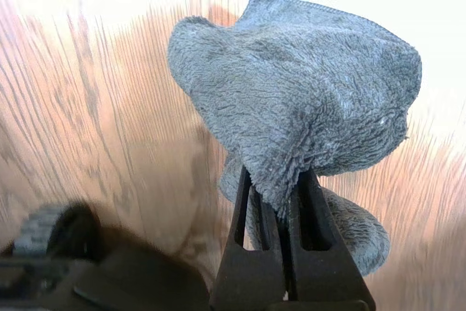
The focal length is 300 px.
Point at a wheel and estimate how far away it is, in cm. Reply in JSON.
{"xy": [59, 234], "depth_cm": 45.7}
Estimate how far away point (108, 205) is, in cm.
54.2
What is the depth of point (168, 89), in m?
0.450
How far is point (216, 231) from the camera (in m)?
0.550
